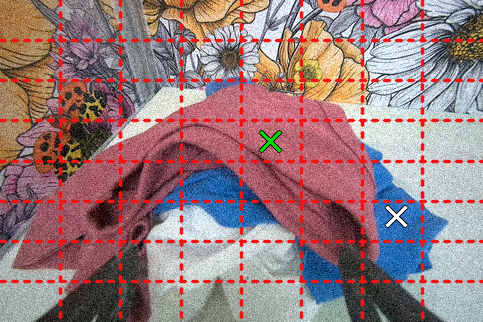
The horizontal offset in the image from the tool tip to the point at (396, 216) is 12.7 cm right.
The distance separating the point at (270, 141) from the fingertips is 7.1 cm.
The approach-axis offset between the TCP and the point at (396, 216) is 5.7 cm.
